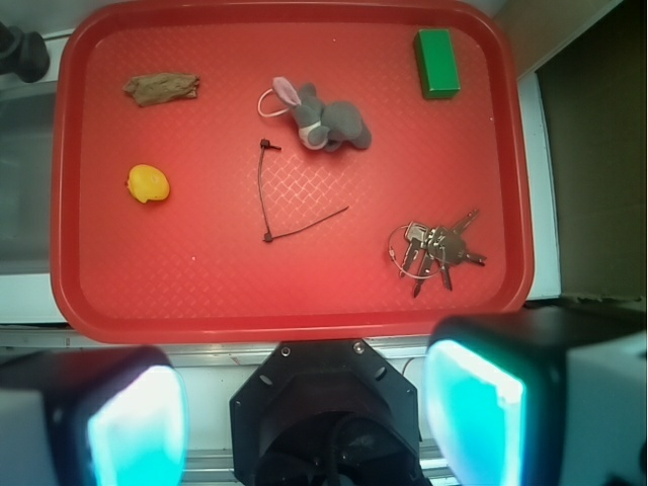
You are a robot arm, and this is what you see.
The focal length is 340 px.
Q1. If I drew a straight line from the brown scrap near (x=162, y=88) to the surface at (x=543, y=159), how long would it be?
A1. roughly 37.4 cm

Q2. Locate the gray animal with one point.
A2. (x=324, y=119)

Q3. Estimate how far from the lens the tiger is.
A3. I can't spot any tiger.

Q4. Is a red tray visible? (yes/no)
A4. yes

